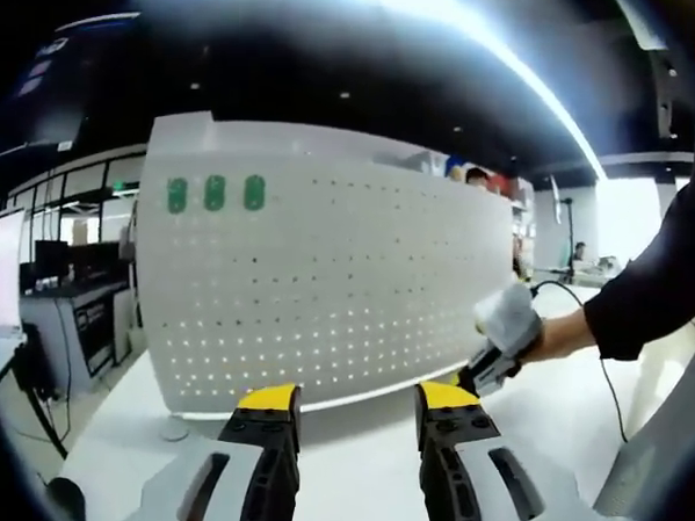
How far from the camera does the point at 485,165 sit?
370.2cm

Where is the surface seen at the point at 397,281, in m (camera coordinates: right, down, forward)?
(0.076, 0.032, 0.370)

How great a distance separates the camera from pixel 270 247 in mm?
298

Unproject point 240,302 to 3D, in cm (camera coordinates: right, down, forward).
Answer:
(-13.4, 5.1, 28.6)

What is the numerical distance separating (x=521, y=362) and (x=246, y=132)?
308.5cm

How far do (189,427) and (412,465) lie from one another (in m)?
0.303

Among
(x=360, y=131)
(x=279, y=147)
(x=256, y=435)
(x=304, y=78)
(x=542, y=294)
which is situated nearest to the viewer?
(x=256, y=435)

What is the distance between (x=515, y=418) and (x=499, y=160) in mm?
4505

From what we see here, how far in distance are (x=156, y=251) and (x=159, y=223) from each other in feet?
0.114

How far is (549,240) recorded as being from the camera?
3.896 meters

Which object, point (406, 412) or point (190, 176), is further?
point (406, 412)

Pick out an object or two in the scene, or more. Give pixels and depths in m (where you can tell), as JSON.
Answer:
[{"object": "white table", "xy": [362, 475], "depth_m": 0.194}, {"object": "dark sleeve", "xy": [658, 283]}, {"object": "white perforated mounting plate", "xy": [327, 289], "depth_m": 0.329}]

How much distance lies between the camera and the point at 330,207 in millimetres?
324

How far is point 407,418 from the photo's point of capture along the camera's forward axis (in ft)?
0.976

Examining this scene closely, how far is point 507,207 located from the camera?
486 mm

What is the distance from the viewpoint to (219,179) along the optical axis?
267 millimetres

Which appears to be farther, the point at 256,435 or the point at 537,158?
the point at 537,158

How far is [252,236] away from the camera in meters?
0.289
